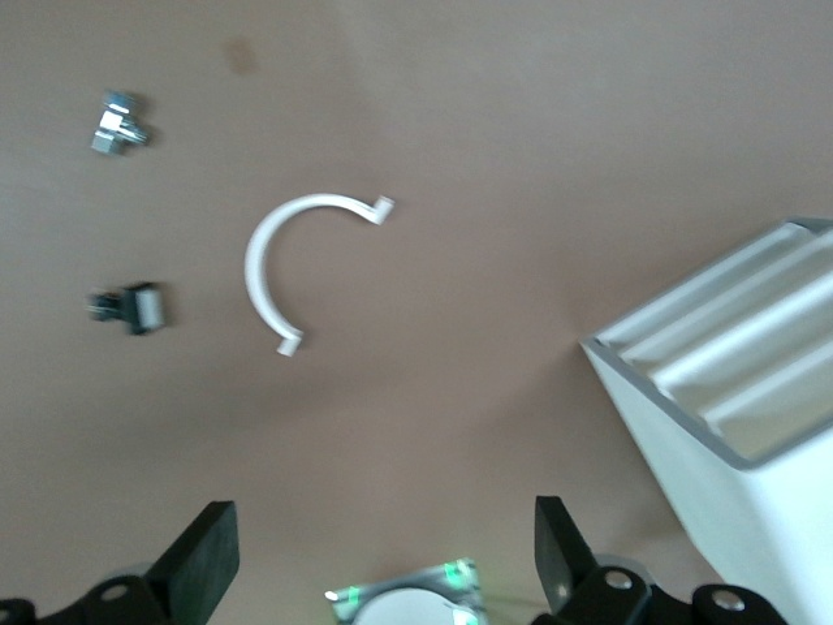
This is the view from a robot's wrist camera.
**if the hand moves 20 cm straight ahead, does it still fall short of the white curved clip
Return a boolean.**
True

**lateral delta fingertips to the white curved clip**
3.7 cm left

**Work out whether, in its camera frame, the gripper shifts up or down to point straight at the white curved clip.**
Up

